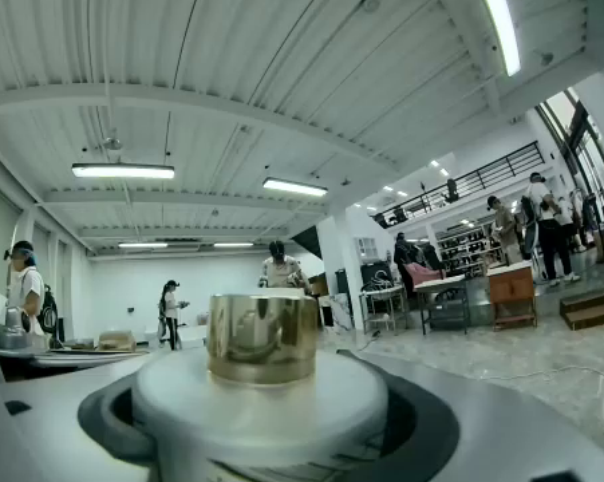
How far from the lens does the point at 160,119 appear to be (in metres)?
1.58

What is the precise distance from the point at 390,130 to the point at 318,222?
2.96 metres

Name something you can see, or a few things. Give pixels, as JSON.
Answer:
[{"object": "shiny gold cap", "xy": [261, 338]}, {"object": "white container", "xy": [253, 447]}]

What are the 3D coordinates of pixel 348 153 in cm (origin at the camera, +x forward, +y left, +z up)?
(273.6, -66.9, 120.6)

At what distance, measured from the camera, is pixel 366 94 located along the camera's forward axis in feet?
6.50

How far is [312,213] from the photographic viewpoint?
15.536 feet

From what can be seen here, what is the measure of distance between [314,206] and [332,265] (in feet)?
4.94

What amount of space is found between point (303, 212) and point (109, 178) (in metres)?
3.72

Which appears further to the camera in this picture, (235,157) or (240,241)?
(240,241)

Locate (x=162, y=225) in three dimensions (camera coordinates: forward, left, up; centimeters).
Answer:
(393.1, 313.5, 38.7)

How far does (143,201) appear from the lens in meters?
2.57

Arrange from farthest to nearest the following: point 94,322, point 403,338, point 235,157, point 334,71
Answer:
point 94,322
point 403,338
point 235,157
point 334,71

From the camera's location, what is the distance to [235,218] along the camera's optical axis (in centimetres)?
461.0

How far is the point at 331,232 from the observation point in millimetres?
5160

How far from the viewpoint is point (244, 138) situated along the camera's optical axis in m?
2.26

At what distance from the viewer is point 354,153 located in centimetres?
276.7

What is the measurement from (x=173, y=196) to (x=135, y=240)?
2200 mm

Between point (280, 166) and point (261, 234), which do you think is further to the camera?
point (261, 234)
